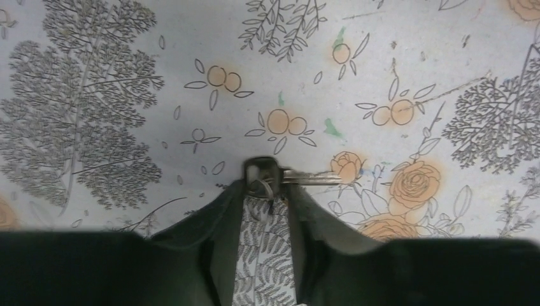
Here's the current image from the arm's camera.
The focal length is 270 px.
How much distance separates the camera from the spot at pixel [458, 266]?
0.031 metres
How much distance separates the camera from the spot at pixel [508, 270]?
0.031 metres
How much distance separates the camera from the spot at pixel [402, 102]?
0.132 metres
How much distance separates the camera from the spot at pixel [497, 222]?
0.156 metres
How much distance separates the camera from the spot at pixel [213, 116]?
0.138 metres
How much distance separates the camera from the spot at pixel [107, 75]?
0.131 metres
